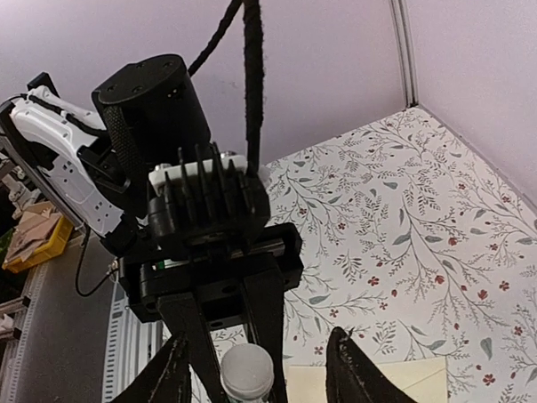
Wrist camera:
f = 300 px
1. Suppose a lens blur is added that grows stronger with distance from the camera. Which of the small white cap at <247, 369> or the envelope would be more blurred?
the envelope
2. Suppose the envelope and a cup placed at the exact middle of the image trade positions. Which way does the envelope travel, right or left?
left
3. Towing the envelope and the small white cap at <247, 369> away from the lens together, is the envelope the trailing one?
no
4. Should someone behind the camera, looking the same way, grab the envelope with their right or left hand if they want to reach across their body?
left
